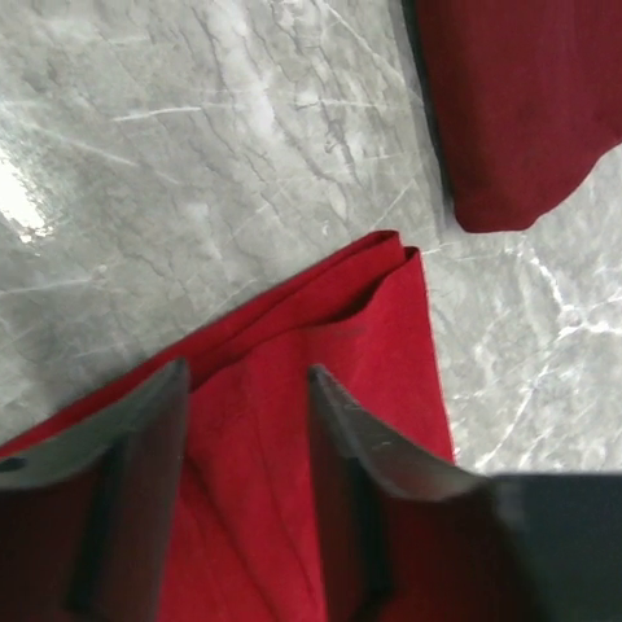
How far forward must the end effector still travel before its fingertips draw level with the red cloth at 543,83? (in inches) Still 5.3 in.
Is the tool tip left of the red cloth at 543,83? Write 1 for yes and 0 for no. 1
